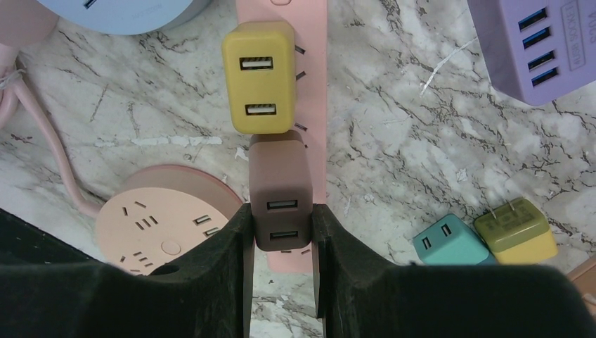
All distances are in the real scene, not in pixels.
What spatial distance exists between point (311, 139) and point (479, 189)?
14.0cm

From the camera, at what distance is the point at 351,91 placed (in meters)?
0.19

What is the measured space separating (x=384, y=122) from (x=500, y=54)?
7.2 cm

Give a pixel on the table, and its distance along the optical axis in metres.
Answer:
[422,176], 0.221 metres

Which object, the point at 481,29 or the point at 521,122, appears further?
the point at 521,122

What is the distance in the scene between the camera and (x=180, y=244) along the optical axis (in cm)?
22.1

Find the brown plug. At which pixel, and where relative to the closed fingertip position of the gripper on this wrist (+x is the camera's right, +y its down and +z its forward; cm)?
[279,186], offset (-0.2, -1.2, -2.6)

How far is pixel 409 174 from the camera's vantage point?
0.22 m

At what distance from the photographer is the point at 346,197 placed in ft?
0.76

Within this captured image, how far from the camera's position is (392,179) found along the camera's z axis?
223mm

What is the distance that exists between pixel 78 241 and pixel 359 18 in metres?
0.28

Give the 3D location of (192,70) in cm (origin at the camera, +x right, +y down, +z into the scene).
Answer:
(-6.6, -6.2, 18.6)

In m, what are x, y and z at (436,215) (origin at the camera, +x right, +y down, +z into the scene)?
(0.107, 0.034, 0.238)

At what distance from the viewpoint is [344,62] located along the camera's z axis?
182 millimetres

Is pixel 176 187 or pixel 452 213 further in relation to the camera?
pixel 452 213

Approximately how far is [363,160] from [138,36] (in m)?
0.16

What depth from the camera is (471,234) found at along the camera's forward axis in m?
0.22

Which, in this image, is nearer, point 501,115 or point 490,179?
point 501,115

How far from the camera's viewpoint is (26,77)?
0.19m
